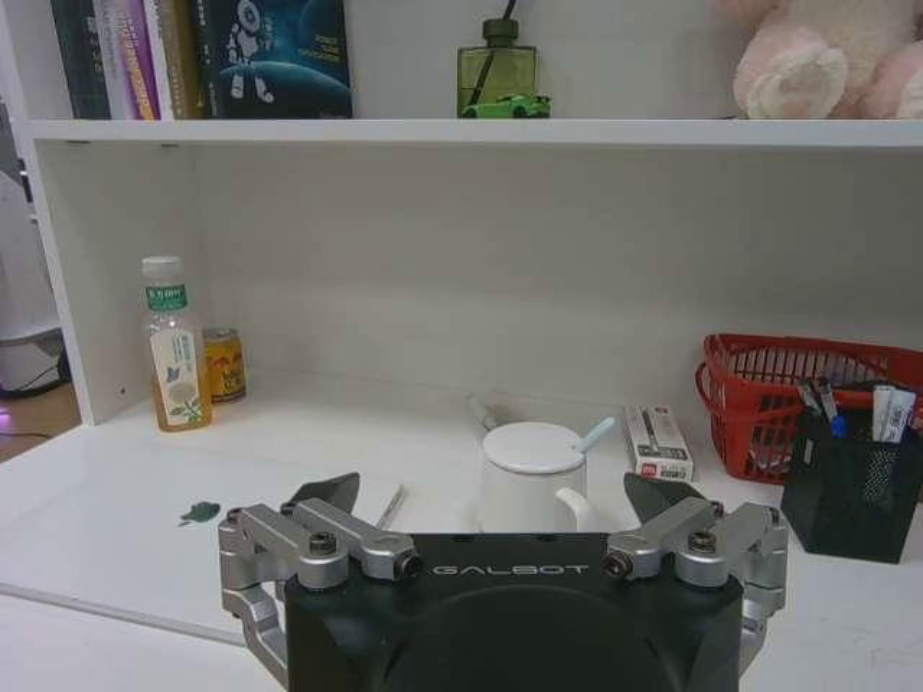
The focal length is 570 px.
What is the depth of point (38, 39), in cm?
57.3
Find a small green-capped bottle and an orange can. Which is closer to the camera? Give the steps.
Small green-capped bottle: at (499, 75), depth ≈ 63.5 cm
Orange can: at (224, 365), depth ≈ 72.7 cm
Compare the depths: 63.5 < 72.7
Closer: small green-capped bottle
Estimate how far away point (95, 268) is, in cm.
65.9
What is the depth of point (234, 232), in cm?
81.9
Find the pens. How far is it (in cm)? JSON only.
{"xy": [829, 404], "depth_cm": 49.8}
